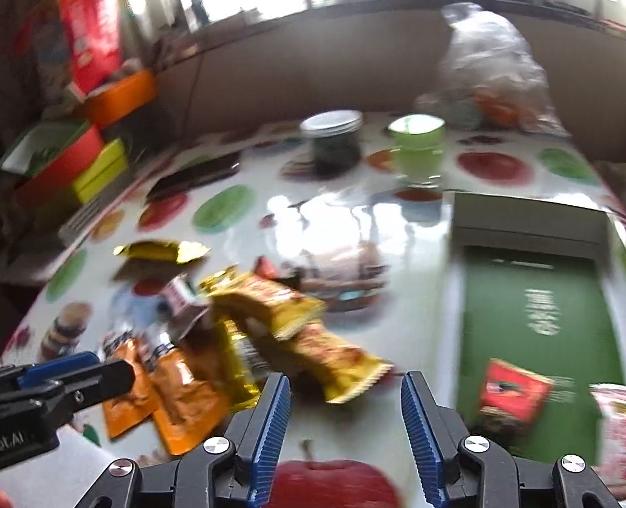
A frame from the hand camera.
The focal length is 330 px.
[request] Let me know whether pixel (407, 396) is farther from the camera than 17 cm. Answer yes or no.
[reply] no
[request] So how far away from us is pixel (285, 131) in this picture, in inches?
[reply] About 22.6 in from the camera.
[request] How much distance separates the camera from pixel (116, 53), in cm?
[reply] Looks like 57.9 cm.
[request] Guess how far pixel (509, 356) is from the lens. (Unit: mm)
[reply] Depth: 167 mm.
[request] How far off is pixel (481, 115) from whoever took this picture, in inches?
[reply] Pixel (481, 115) sits about 16.8 in away.
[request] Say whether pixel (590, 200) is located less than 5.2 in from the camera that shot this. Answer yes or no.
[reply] no
